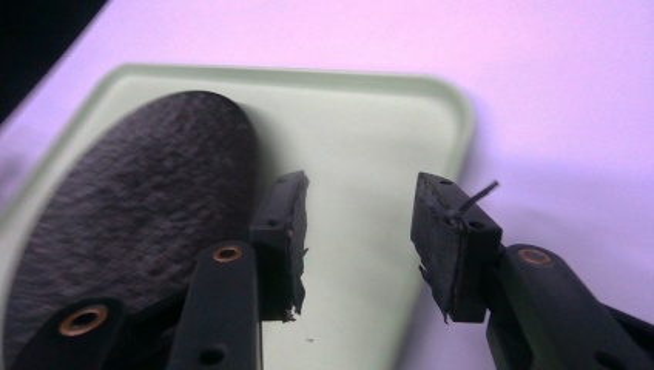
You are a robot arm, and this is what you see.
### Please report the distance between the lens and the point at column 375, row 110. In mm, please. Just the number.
202

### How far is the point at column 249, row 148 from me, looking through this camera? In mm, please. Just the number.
218

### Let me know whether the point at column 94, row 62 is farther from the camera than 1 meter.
No.

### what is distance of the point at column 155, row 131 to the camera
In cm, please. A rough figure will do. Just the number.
28

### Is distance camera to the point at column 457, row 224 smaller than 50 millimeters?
No.

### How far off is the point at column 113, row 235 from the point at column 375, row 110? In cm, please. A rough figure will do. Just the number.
21

